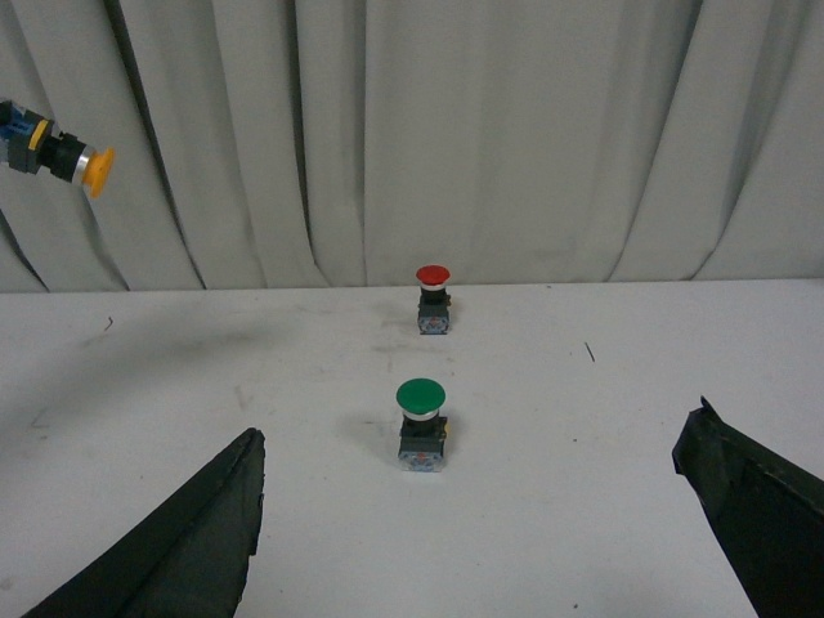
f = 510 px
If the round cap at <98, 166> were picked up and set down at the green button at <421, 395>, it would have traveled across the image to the right.
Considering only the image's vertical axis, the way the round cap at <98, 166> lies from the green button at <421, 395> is up.
